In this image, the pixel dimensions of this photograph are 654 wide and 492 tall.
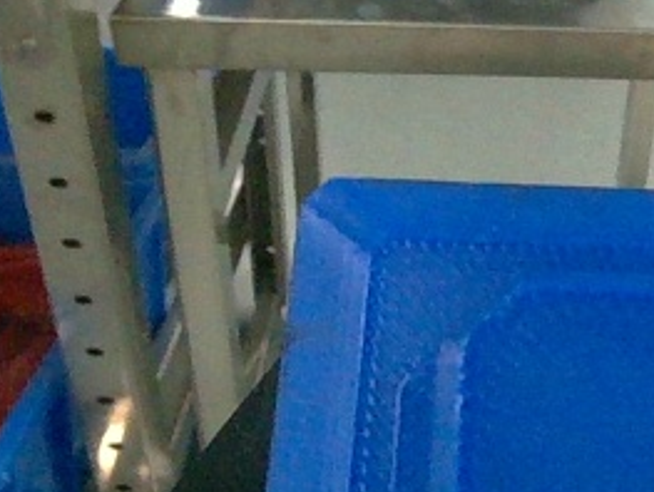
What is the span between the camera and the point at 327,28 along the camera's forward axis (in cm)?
67.8

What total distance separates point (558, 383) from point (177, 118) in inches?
27.08

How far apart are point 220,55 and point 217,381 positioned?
0.303 m

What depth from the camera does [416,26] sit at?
26.46 inches

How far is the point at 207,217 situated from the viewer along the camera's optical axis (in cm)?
78.9

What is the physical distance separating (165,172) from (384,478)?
70.9cm

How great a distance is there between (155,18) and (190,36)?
25 millimetres

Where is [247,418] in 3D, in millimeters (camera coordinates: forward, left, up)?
(80, 6, -13)

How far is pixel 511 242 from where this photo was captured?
6.7 centimetres

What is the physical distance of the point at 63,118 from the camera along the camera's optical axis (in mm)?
659

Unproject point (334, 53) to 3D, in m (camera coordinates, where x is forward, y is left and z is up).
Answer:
(0.686, -0.005, 0.132)

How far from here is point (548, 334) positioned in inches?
2.57

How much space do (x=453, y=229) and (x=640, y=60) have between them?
2.122 feet

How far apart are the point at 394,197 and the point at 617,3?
0.682 meters

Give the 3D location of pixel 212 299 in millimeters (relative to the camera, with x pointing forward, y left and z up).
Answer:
(833, 88, -41)

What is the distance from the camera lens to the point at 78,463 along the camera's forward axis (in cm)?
88.6

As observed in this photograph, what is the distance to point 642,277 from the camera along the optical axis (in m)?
0.065

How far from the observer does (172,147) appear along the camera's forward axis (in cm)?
74.9
